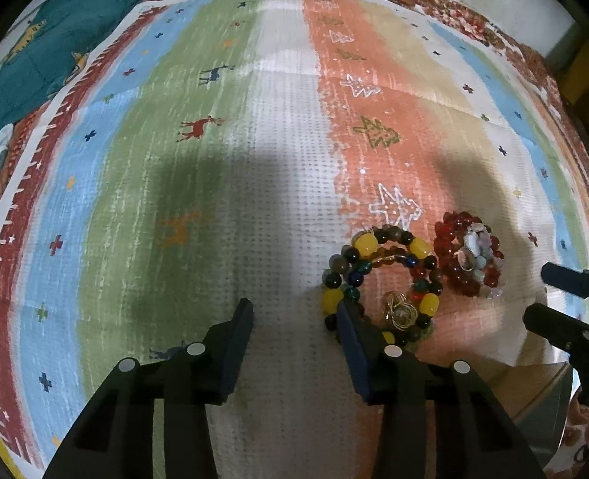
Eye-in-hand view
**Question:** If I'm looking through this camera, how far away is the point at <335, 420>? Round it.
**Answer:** Depth: 11 cm.

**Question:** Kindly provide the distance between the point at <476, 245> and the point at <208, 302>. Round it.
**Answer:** I'd say 19 cm.

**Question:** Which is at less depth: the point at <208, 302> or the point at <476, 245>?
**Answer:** Pretty sure it's the point at <208, 302>.

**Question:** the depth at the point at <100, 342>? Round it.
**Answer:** It's about 11 cm away.

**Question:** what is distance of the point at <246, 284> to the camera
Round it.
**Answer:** Approximately 13 cm.

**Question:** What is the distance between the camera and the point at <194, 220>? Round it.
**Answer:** The point at <194, 220> sits about 14 cm away.

